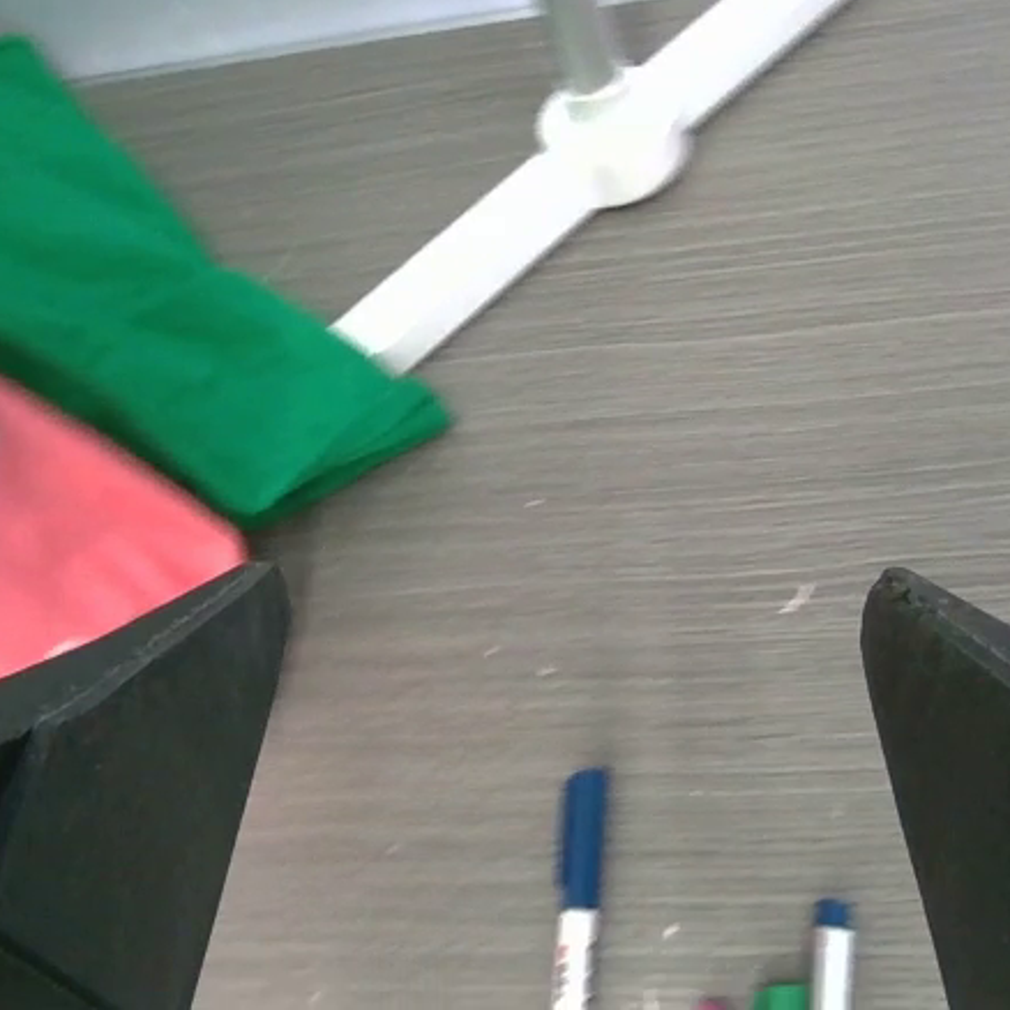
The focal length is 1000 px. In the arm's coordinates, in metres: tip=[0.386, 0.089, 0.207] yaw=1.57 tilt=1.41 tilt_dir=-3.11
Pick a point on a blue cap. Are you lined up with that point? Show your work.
Blue cap: pixel (586, 789)
Where the gripper would land, going straight down: (697, 825)
Offset right in the picture ≈ -0.033 m
Offset up in the picture ≈ 0.010 m
Picture right, in the arm's axes = (cos(yaw), sin(yaw)) = (cos(1.57), sin(1.57)) = (0.001, 1.000)
Picture up, in the arm's axes = (-sin(yaw), cos(yaw)) = (-1.000, 0.001)
Move = offset right × picture right + offset up × picture up = -0.033 × (0.001, 1.000) + 0.010 × (-1.000, 0.001) = (-0.010, -0.033) m
Target = tip + move = (0.386, 0.089) + (-0.010, -0.033) = (0.376, 0.056) m
Length of the move = √((-0.010)² + (-0.033)²) = 0.034 m
Lined up (within 0.02 m)? 0.034 ≥ 0.02, so no
